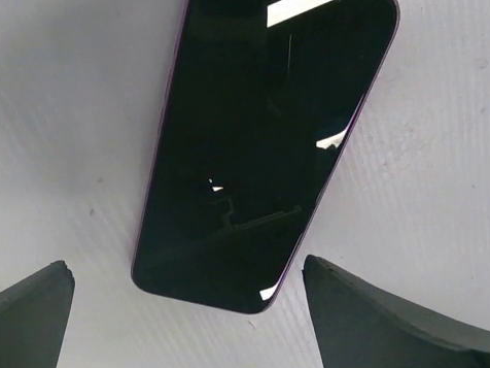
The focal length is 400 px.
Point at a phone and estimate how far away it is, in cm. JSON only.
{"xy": [283, 47], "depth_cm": 14.2}
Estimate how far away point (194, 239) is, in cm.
18.4
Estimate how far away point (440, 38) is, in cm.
14.3
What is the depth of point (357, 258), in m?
0.19
